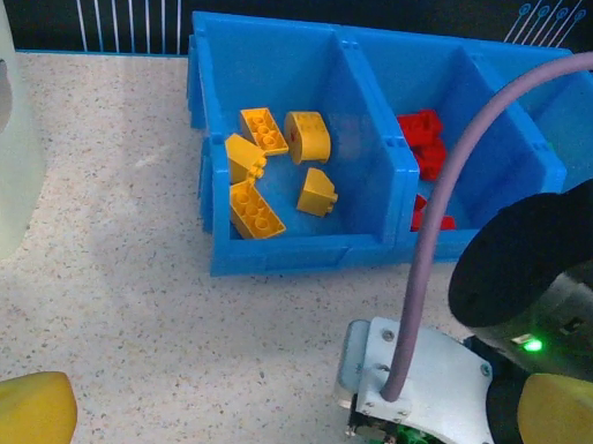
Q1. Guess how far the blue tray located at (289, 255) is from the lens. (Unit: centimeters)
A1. 35.6 cm

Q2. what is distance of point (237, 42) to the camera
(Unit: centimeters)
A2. 43.9 cm

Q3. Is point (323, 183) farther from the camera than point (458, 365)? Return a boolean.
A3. true

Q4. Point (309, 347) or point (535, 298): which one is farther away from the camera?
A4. point (309, 347)

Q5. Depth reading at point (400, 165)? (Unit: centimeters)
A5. 35.4 cm

